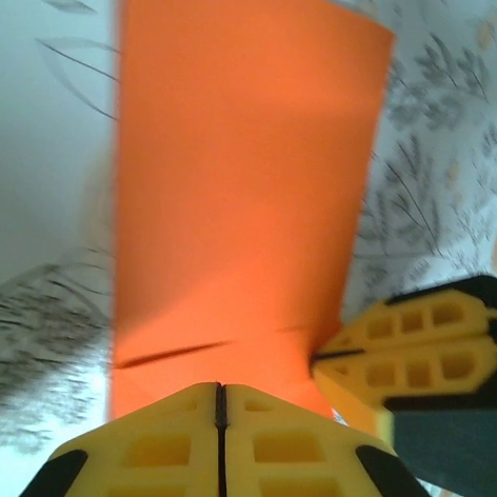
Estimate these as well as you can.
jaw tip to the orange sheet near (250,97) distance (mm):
81
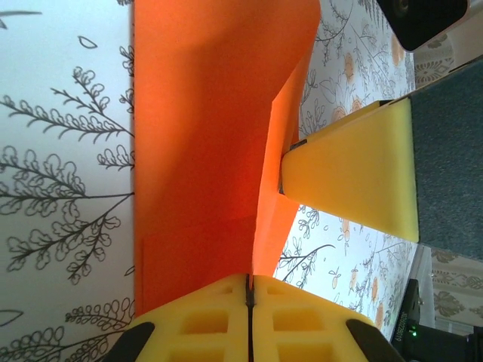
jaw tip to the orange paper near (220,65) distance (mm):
78
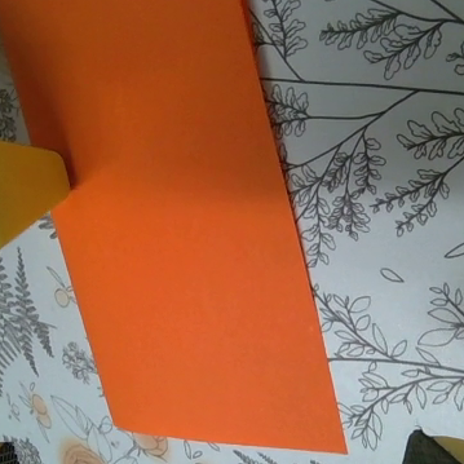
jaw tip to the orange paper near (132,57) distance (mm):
115
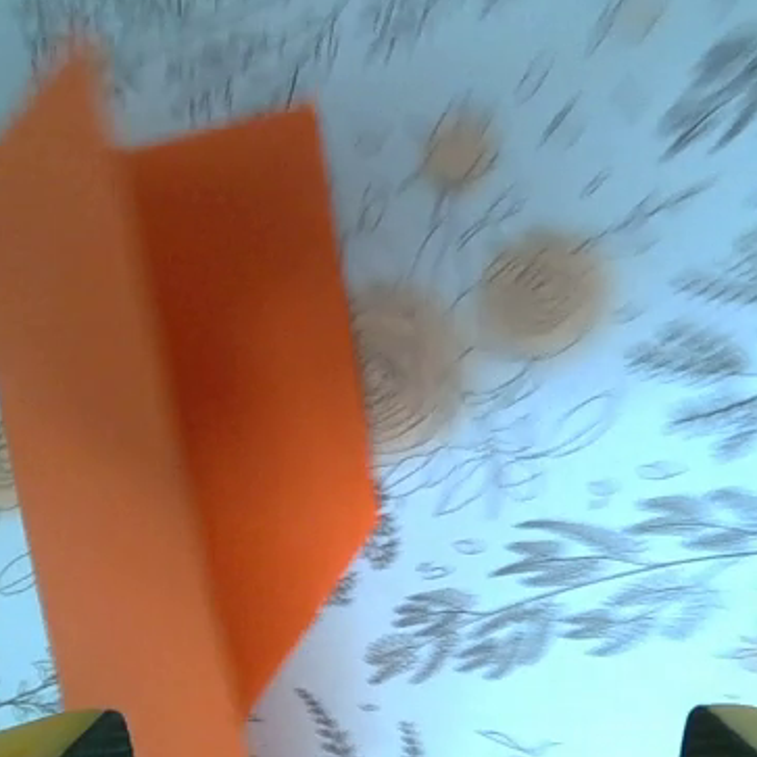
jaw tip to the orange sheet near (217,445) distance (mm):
124
